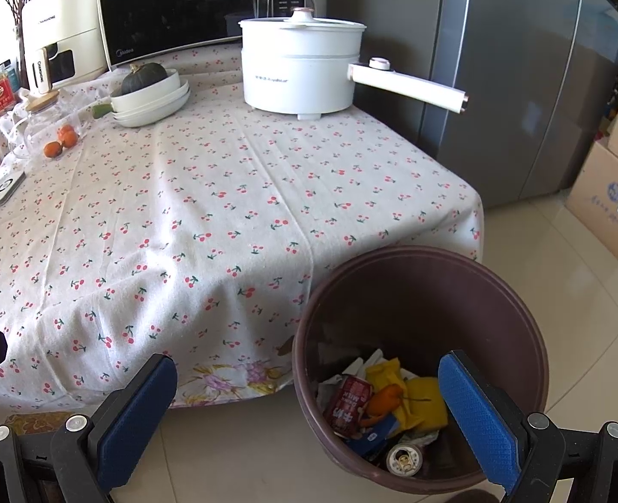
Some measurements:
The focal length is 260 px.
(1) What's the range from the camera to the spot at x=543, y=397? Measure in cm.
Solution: Estimated at 18.9 cm.
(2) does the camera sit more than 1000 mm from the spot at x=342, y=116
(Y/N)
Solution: N
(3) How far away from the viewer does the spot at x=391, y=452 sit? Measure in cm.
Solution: The spot at x=391, y=452 sits about 31.4 cm away.
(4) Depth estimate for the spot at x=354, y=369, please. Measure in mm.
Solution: Around 434 mm.
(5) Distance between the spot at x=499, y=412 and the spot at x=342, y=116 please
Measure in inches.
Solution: Close to 19.8 in.
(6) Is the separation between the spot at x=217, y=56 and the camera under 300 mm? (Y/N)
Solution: N
